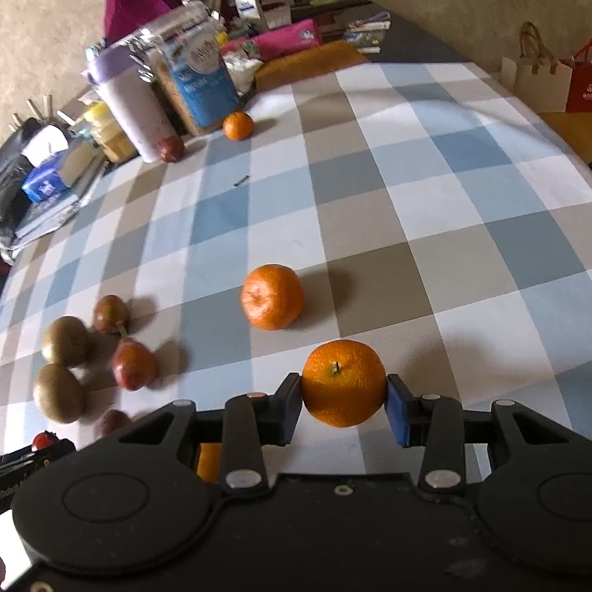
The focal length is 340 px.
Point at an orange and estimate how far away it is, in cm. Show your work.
Location: (342, 377)
Opposite edges: (343, 339), (343, 426)
Size in the image = 426 - 339 = 87 px
True size ≈ 3.5 cm
Depth = focal length · true size / size in the image = 340 · 3.5 / 87 = 13.7 cm
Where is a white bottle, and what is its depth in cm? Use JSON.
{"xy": [130, 97], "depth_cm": 32.4}
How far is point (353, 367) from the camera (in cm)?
12.7
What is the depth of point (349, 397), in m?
0.124
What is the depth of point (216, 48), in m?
0.332
